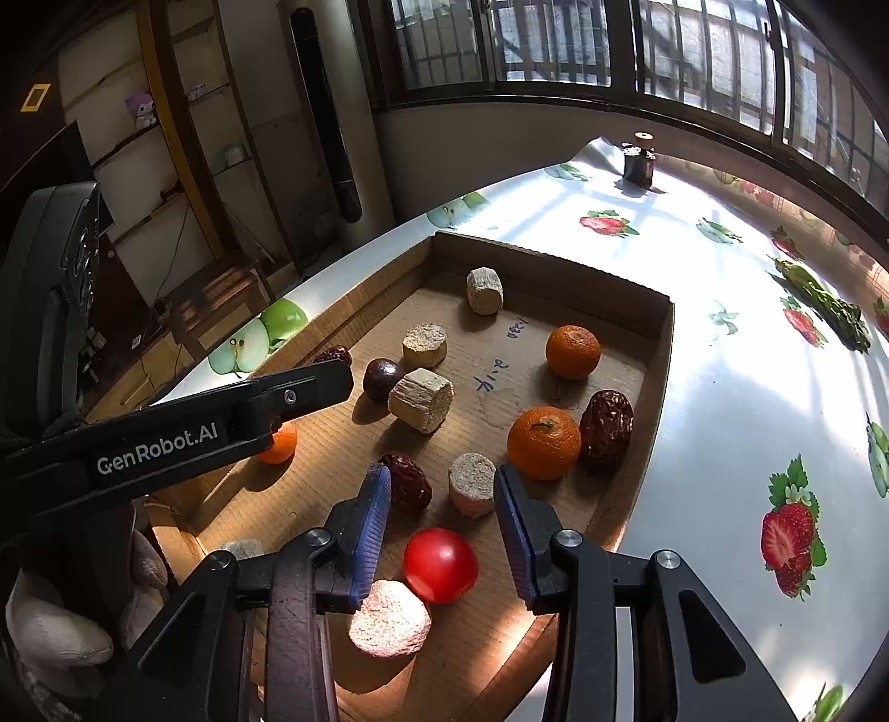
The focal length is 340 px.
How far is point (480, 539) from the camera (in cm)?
14.5
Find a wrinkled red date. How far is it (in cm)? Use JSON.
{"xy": [606, 422], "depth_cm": 15.2}
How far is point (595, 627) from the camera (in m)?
0.047
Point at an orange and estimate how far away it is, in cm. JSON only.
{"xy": [544, 437], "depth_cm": 14.4}
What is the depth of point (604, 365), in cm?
20.2
